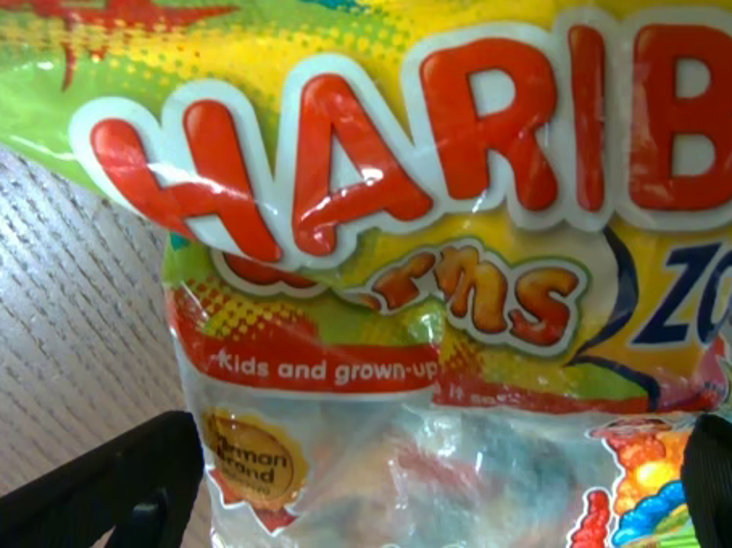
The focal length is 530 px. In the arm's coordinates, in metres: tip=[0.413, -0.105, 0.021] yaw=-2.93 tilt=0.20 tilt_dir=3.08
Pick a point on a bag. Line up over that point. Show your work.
Bag: pixel (466, 210)
Where the gripper would land: (432, 444)
Error right in the image ≈ 0.004 m
Error up in the image ≈ 0.047 m
Image right, in the arm's axes = (cos(yaw), sin(yaw)) = (cos(-2.93), sin(-2.93)) = (-0.978, -0.210)
Image up, in the arm's axes = (-sin(yaw), cos(yaw)) = (0.210, -0.978)
Move = error right · image right + error up · image up = 0.004 · (-0.978, -0.210) + 0.047 · (0.210, -0.978) = (0.006, -0.047) m
Target = tip + move = (0.413, -0.105) + (0.006, -0.047) = (0.419, -0.152) m
Length of the move = √(0.006² + (-0.047)²) = 0.047 m
Lined up before moving (within 0.02 m)? 0.047 ≥ 0.02, so no
